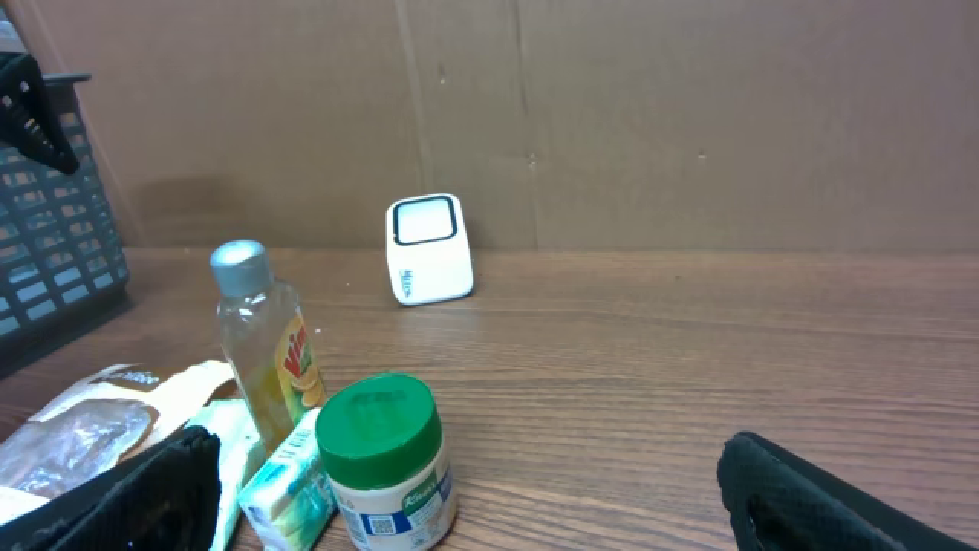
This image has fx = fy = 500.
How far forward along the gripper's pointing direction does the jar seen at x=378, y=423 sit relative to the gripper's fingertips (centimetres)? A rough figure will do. 13
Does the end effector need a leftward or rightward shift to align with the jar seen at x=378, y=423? left
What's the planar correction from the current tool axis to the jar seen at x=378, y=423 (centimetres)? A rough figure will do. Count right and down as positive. (-6, 11)
